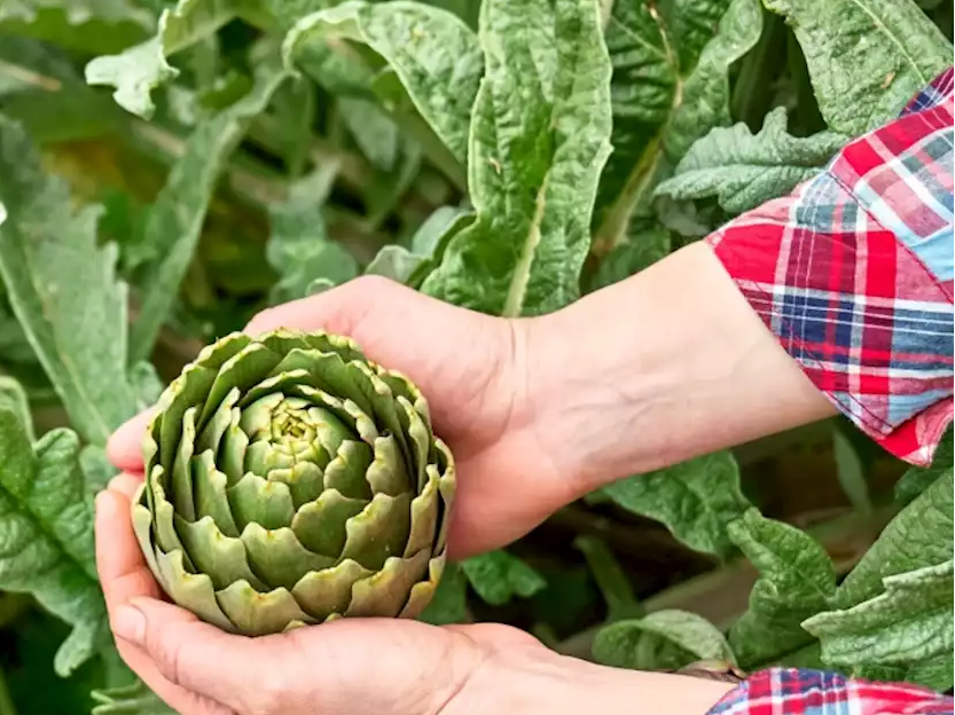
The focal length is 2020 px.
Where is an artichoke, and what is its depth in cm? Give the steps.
Pixel: (292, 485)
Edges: (146, 453), (447, 520)
Apparent size = √((447 − 146)² + (520 − 453)²) = 308 px
Physical size ≈ 9.5 cm
Depth = focal length × physical size / apparent size = 2020 × 9.5 / 308 = 62.3 cm
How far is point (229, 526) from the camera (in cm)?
61.3
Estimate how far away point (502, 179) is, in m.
0.692
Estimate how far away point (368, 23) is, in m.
0.701
